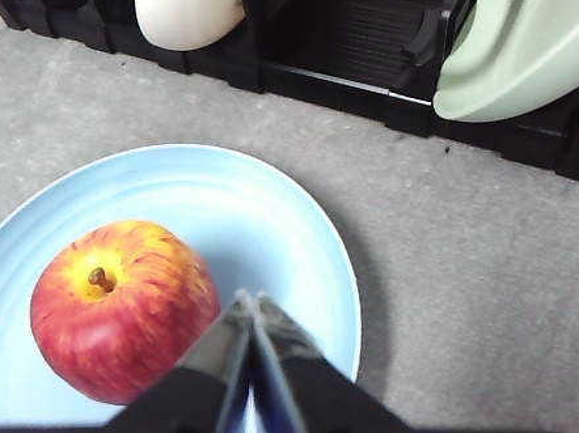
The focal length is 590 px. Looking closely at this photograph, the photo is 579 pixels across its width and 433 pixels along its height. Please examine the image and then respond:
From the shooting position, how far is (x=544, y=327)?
0.25m

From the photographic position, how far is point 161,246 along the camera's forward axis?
232 mm

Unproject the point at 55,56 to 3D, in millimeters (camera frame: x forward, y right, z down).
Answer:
(397, -161, -110)

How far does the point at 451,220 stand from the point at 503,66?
81 mm

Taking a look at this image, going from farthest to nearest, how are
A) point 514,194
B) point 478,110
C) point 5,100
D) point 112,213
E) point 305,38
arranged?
point 5,100 → point 305,38 → point 112,213 → point 514,194 → point 478,110

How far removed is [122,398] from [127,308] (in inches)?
1.43

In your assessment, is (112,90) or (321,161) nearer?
(321,161)

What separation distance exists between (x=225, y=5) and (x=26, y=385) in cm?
20.6

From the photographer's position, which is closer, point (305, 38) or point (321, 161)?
point (321, 161)

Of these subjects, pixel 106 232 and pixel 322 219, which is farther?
pixel 322 219

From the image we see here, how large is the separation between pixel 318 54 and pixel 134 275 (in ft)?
0.62

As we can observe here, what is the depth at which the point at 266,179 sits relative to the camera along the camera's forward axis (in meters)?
0.29

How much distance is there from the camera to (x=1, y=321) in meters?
0.29

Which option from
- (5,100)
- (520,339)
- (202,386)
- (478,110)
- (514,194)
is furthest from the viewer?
(5,100)

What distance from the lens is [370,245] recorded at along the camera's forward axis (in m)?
0.29

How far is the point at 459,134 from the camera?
11.85 inches

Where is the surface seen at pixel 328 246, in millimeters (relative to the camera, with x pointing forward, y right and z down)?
(267, 17, 14)

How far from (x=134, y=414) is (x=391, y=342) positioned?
0.630ft

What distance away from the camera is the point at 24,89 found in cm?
38.6

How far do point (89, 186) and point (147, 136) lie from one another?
0.172 feet

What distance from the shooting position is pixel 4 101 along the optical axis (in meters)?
0.38

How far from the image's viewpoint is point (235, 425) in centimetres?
10.6

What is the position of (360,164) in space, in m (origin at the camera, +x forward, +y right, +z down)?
(0.310, 0.037, -0.027)
